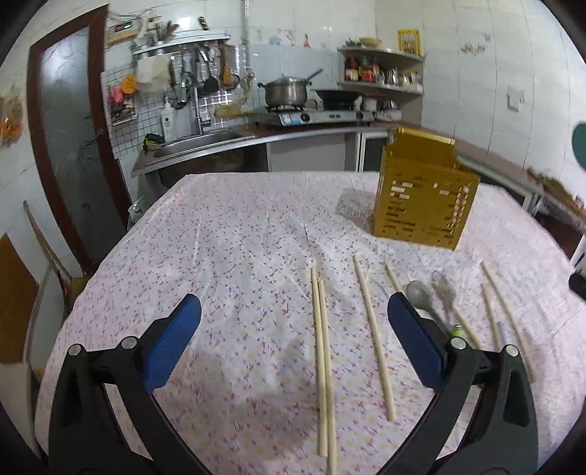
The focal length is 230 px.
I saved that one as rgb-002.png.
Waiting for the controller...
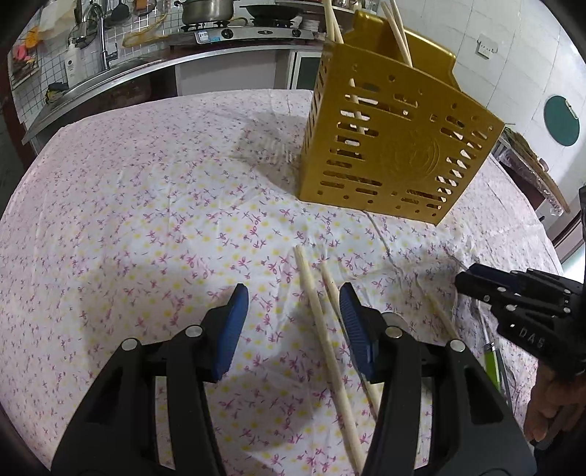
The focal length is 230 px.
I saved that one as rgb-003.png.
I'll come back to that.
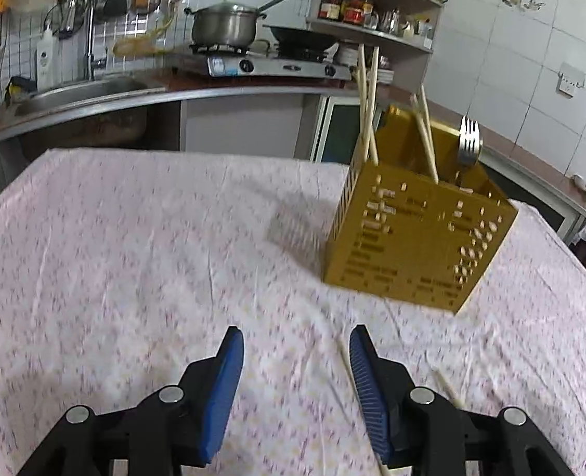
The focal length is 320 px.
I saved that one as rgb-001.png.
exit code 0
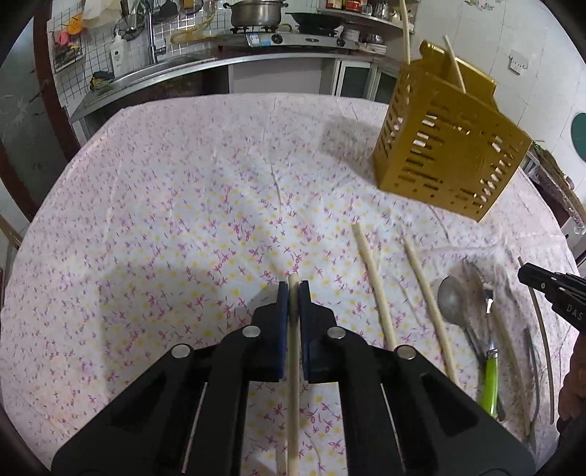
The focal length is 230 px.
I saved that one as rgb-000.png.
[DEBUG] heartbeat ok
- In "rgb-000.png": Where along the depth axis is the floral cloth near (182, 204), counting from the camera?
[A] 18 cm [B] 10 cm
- A
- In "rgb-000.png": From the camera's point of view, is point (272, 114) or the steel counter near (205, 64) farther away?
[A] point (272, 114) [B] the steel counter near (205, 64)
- B
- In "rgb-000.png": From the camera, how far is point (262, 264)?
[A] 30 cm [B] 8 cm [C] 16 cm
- C
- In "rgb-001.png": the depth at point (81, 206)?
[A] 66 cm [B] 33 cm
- B
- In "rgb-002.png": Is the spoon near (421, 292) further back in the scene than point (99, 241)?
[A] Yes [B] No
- B
